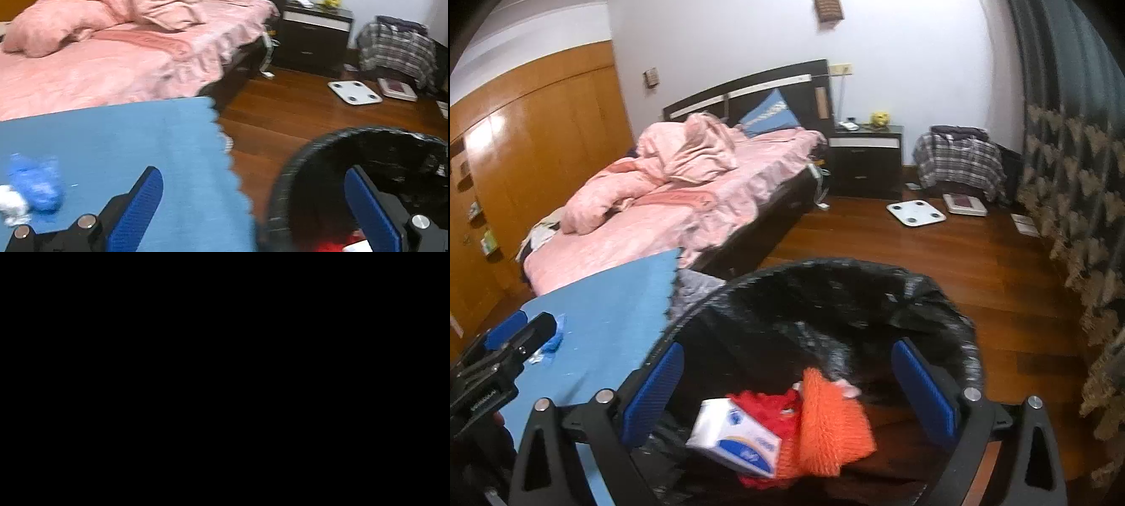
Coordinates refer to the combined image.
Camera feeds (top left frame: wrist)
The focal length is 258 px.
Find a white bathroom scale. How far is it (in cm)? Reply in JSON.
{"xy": [355, 92], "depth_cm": 161.8}
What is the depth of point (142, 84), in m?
0.714
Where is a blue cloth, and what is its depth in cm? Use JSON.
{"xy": [119, 147], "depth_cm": 32.6}
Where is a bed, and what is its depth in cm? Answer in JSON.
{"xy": [94, 63], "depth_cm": 69.4}
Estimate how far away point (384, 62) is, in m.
1.717
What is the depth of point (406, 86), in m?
1.721
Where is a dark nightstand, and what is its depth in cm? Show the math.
Position in the image: (315, 34)
Edge pixels: (275, 31), (348, 45)
Size in pixels = √((348 − 275)² + (45 − 31)²) = 74 px
Physical size ≈ 52.6 cm
Depth = focal length × physical size ÷ size in pixels = 258 × 52.6 ÷ 74 = 183.4 cm
